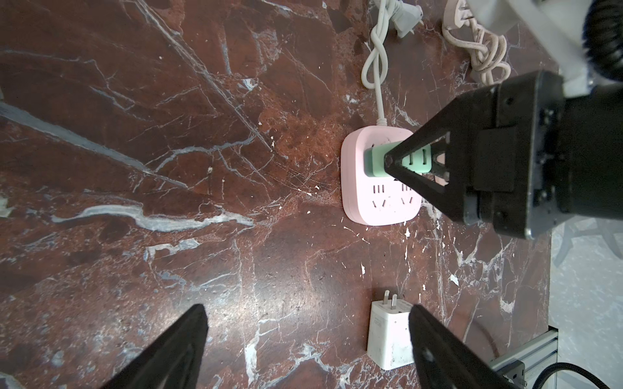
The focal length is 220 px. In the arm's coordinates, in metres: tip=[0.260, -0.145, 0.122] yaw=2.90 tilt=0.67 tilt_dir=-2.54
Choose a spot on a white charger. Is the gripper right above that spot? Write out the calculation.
White charger: at (390, 349)
Going straight down, the gripper lands at: (247, 257)
Error right in the image ≈ 0.144 m
Error up in the image ≈ -0.103 m
Image right, in the arm's axes = (cos(yaw), sin(yaw)) = (cos(2.90), sin(2.90)) = (-0.971, 0.239)
Image up, in the arm's axes = (-sin(yaw), cos(yaw)) = (-0.239, -0.971)
Move = error right × image right + error up × image up = 0.144 × (-0.971, 0.239) + (-0.103) × (-0.239, -0.971) = (-0.115, 0.134) m
Target = tip + move = (0.260, -0.145) + (-0.115, 0.134) = (0.145, -0.011) m
Length of the move = √((-0.115)² + 0.134²) = 0.177 m
Lined up (within 0.02 m)? 0.177 ≥ 0.02, so no
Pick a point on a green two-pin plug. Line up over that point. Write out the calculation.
Green two-pin plug: at (418, 159)
Going straight down, the gripper lands at: (247, 257)
Error right in the image ≈ 0.129 m
Error up in the image ≈ 0.080 m
Image right, in the arm's axes = (cos(yaw), sin(yaw)) = (cos(2.90), sin(2.90)) = (-0.971, 0.239)
Image up, in the arm's axes = (-sin(yaw), cos(yaw)) = (-0.239, -0.971)
Move = error right × image right + error up × image up = 0.129 × (-0.971, 0.239) + 0.080 × (-0.239, -0.971) = (-0.144, -0.047) m
Target = tip + move = (0.260, -0.145) + (-0.144, -0.047) = (0.116, -0.192) m
Length of the move = √((-0.144)² + (-0.047)²) = 0.151 m
Lined up before moving (within 0.02 m)? 0.151 ≥ 0.02, so no
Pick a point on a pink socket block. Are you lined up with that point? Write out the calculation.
Pink socket block: at (379, 201)
Going straight down, the gripper lands at: (247, 257)
Error right in the image ≈ 0.127 m
Error up in the image ≈ 0.046 m
Image right, in the arm's axes = (cos(yaw), sin(yaw)) = (cos(2.90), sin(2.90)) = (-0.971, 0.239)
Image up, in the arm's axes = (-sin(yaw), cos(yaw)) = (-0.239, -0.971)
Move = error right × image right + error up × image up = 0.127 × (-0.971, 0.239) + 0.046 × (-0.239, -0.971) = (-0.134, -0.014) m
Target = tip + move = (0.260, -0.145) + (-0.134, -0.014) = (0.126, -0.159) m
Length of the move = √((-0.134)² + (-0.014)²) = 0.135 m
Lined up (within 0.02 m)? 0.135 ≥ 0.02, so no
